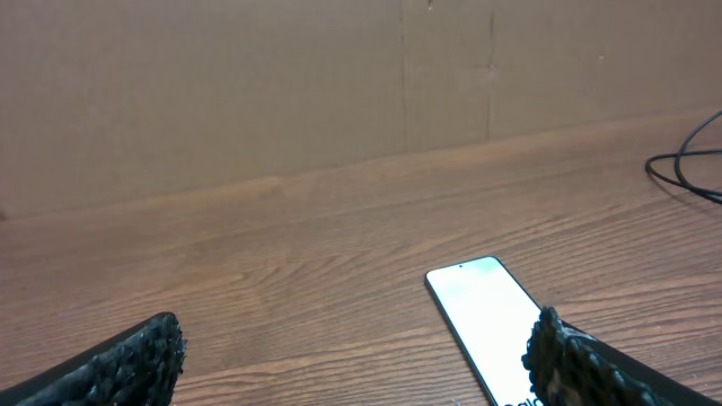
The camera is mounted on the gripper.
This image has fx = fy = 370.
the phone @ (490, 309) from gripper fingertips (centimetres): 24
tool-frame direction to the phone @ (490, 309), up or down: down
